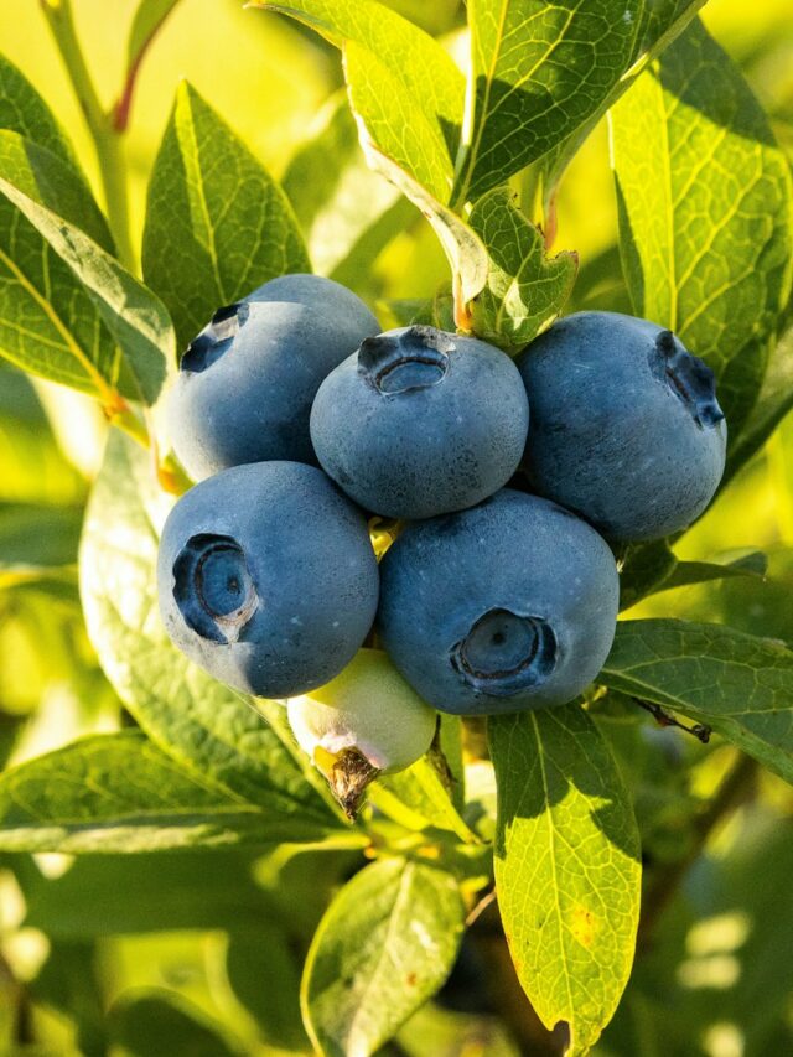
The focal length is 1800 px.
- how far apart the point at <661, 9> and the cluster of blueberries near <441, 483>
Reply in plain English.
- About 37 mm apart.
- how far apart the point at <540, 817> and the green leaf near <162, 667>
Reply in plain English.
- About 36 mm apart.
- how far apart the sunlit leaf near <212, 218> and the blueberry near <498, 605>
Reply in plain English.
- About 43 mm apart.
- how far apart the point at <34, 325> and the blueberry crown near <687, 379>
Reply in plain English.
- About 56 mm apart.
- Figure out the depth difference between the sunlit leaf near <212, 218> and the closer blueberry crown near <687, 379>
Reply in plain English.
- Depth difference is 21 mm.
- Please tell me the depth of the green leaf near <162, 667> as seen from the camera. Reply in plain English.
- I'd estimate 148 mm.
- What's the range from the camera to the blueberry near <498, 605>? Reply in plain English.
- 112 mm or so.
- In this picture, how far from the camera is the cluster of blueberries near <441, 483>? Reply in plain English.
- Somewhere near 112 mm.
